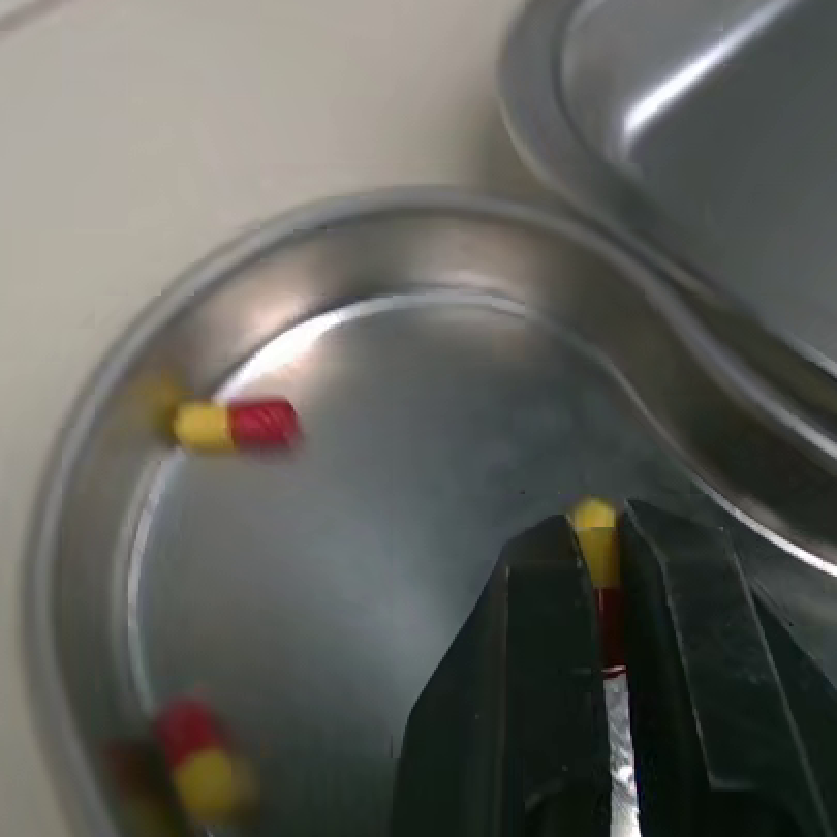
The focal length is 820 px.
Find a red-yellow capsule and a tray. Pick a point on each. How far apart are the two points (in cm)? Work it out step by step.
Red-yellow capsule: at (246, 424), depth ≈ 13.7 cm
Tray: at (486, 368), depth ≈ 14.9 cm
Gap across the image ≈ 4.1 cm
Depth gap = 14.9 − 13.7 = 1.2 cm
Straight-line distance = √(gap across the image² + depth gap²) = √(4.1² + 1.2²) = 4.3 cm
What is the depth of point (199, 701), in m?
0.12
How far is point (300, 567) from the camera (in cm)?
13.3
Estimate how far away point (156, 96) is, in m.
0.18
